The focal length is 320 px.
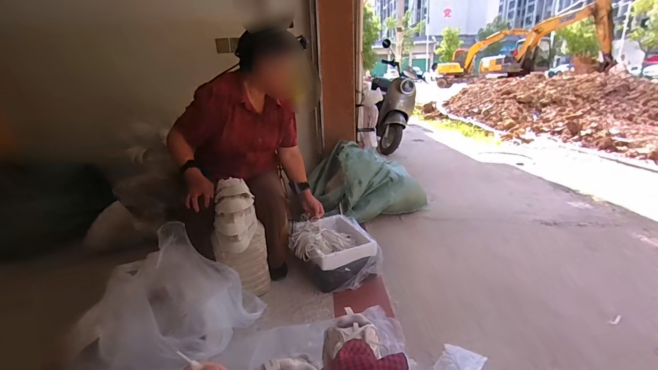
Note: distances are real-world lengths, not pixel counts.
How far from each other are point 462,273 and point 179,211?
4.575ft

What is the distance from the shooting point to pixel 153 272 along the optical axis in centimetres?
100.3

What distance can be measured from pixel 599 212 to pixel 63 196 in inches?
139.16

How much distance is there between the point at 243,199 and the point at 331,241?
0.427 metres

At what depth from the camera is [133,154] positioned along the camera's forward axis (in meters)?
1.626

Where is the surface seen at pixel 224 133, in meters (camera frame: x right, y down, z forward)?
(-0.394, -0.196, 1.205)

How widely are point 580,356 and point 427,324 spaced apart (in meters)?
0.487

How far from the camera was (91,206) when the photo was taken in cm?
224.3

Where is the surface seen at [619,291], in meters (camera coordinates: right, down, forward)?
(1.276, 0.465, 1.412)

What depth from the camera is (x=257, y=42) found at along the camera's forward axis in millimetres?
1209

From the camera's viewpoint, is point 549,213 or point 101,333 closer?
point 101,333

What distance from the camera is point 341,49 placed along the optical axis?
1887 mm

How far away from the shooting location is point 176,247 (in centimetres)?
106.6

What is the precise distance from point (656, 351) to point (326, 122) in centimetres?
173.8

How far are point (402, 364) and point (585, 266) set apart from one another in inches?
65.15

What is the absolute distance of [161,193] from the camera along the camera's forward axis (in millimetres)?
1653

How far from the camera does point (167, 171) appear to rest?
1650mm

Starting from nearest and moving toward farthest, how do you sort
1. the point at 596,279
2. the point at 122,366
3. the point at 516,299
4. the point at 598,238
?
the point at 122,366 → the point at 516,299 → the point at 596,279 → the point at 598,238

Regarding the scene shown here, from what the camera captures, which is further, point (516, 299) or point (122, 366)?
point (516, 299)

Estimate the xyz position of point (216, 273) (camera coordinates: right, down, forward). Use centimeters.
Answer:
(-36.7, 28.4, 104.6)

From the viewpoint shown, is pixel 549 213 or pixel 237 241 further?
pixel 549 213

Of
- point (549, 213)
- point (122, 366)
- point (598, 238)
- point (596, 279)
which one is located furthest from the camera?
point (549, 213)

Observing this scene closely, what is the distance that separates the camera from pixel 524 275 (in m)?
1.429
